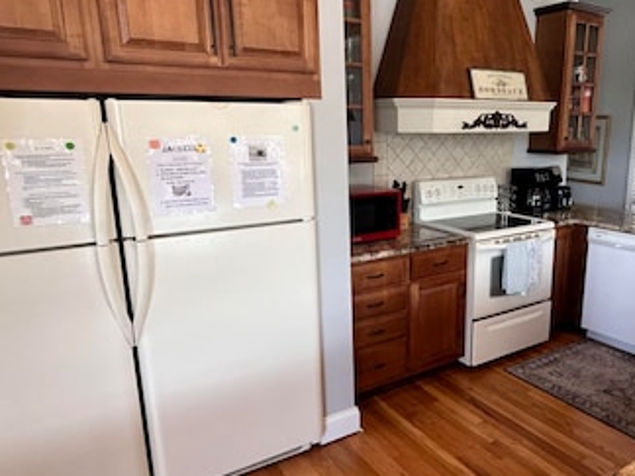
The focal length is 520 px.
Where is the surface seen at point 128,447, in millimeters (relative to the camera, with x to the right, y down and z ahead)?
(-685, 795, 2099)

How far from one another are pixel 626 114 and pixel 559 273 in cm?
168

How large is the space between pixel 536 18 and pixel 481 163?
1.17 m

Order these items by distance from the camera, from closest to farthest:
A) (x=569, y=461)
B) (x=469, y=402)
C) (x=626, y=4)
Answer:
(x=569, y=461), (x=469, y=402), (x=626, y=4)

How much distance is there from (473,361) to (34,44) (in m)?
2.64

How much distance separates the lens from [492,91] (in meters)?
3.08

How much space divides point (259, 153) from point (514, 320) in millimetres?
2048

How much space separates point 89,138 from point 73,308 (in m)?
0.58

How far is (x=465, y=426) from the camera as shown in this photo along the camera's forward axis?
2.60 m

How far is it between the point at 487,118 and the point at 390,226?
3.08 feet

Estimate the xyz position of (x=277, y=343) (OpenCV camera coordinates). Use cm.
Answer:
(-15, 46, 229)

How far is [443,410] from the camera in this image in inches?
109

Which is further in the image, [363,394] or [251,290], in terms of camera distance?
[363,394]

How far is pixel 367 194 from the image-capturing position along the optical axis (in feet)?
9.50

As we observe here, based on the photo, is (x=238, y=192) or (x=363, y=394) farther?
(x=363, y=394)

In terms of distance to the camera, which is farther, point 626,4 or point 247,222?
point 626,4

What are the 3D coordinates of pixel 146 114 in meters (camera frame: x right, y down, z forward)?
(-0.56, -0.42, 1.92)

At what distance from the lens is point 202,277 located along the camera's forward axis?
2096 millimetres

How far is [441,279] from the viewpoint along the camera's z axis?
2968mm

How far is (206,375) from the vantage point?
85.3 inches

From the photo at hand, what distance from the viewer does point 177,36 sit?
1.95 meters

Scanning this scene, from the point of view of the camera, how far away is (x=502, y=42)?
3188 mm

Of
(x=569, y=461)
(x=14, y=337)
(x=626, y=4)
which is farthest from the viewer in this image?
(x=626, y=4)
